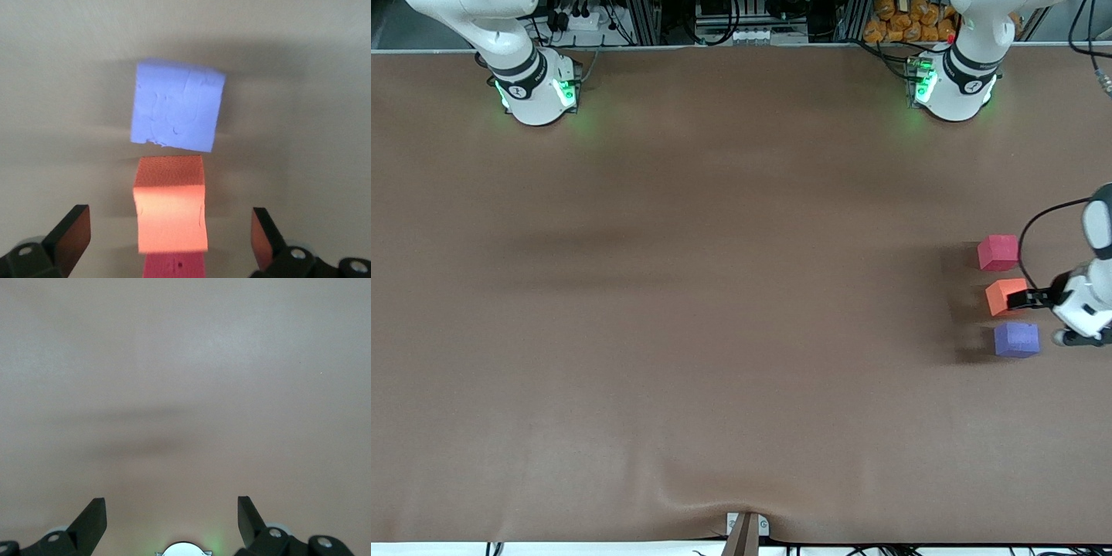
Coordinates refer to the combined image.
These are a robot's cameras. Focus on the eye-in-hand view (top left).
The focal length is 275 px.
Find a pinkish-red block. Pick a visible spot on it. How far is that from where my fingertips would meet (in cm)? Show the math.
Where the fingertips would meet: at (171, 222), depth ~ 16.4 cm
Pinkish-red block: at (172, 270), depth ~ 26.5 cm
Forward = object depth - fingertip depth = 26.5 - 16.4 = 10.1 cm
Right of the fingertips ~ -0.5 cm
Down from the fingertips ~ 8.5 cm
Total distance = sqrt(forward**2 + right**2 + down**2) = sqrt(10.1**2 + (-0.5)**2 + 8.5**2) = 13.2 cm
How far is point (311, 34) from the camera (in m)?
0.244
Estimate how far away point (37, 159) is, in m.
0.267
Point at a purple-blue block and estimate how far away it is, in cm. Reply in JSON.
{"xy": [177, 105], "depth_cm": 19.6}
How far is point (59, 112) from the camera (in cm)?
25.5
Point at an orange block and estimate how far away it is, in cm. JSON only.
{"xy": [171, 211], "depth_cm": 22.1}
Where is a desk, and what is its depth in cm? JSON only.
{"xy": [328, 38], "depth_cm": 24.5}
